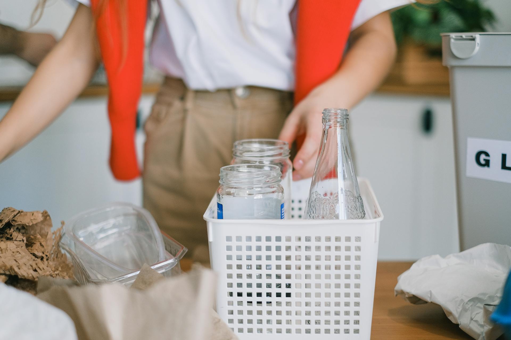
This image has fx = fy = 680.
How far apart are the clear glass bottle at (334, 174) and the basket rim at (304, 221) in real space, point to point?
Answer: 10.3 cm
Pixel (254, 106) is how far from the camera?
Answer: 109.3 cm
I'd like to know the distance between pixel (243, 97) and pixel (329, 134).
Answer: 33.9 cm
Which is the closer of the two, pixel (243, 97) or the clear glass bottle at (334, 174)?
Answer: The clear glass bottle at (334, 174)
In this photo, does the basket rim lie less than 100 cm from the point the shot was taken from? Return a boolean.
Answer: True
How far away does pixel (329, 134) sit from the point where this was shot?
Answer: 78.2 cm
